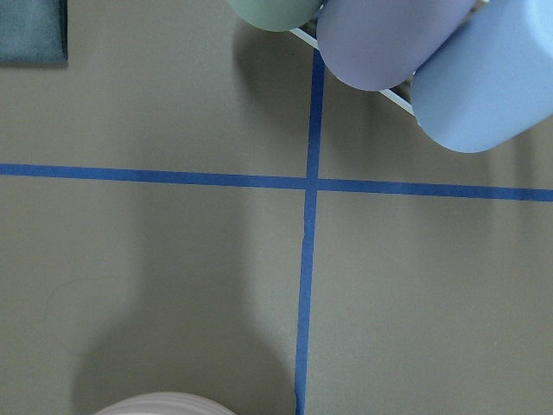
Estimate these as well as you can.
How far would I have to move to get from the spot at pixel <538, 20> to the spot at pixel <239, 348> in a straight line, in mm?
about 308 millimetres
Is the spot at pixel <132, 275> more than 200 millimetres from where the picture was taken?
yep
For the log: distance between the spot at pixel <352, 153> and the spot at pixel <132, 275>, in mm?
about 218 millimetres
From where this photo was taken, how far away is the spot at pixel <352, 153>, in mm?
about 337 millimetres
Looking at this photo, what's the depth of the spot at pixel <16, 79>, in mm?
about 347 millimetres
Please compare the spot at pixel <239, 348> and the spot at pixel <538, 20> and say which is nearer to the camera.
the spot at pixel <538, 20>
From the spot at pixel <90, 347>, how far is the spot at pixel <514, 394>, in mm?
about 371 millimetres
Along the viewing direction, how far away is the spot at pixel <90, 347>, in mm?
about 355 millimetres
